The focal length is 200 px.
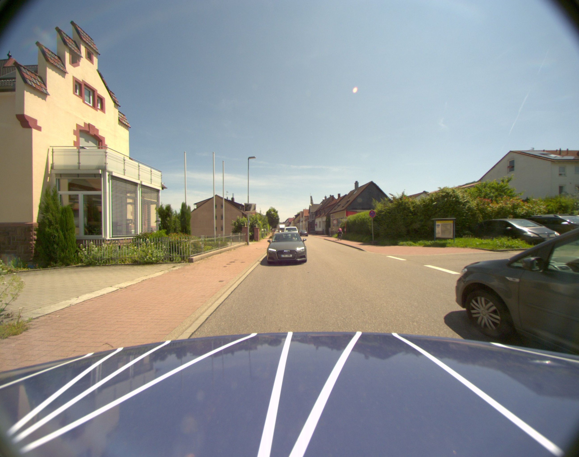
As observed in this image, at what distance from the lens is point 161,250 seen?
9.13m

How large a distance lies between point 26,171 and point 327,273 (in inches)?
559

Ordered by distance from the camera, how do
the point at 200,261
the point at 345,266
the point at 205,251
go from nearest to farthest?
1. the point at 345,266
2. the point at 200,261
3. the point at 205,251

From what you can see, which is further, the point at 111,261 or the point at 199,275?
the point at 111,261

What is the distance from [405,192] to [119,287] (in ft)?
59.1

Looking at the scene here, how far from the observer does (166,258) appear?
9.42m

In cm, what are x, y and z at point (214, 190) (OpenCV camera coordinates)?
(-546, -290, 1462)

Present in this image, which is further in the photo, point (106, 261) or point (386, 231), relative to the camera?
point (386, 231)

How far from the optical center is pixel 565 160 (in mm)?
29476

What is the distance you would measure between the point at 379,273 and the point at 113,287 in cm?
832

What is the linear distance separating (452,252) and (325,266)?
27.3 feet

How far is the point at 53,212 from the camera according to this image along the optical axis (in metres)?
9.06

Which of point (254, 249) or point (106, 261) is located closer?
point (106, 261)

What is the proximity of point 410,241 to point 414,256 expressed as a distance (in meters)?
5.27

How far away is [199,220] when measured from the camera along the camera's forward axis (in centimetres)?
5081

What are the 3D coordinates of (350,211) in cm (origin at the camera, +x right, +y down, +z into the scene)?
(975, -314, 3301)

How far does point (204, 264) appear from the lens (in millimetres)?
9296

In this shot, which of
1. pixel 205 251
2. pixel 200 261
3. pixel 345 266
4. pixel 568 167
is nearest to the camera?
pixel 345 266

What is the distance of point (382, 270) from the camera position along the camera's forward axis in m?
7.77

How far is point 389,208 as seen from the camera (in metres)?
16.8

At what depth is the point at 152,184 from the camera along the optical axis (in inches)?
525

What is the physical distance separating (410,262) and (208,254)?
10.5 m

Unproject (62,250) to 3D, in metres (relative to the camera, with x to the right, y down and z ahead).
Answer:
(-9.86, 0.85, 8.78)
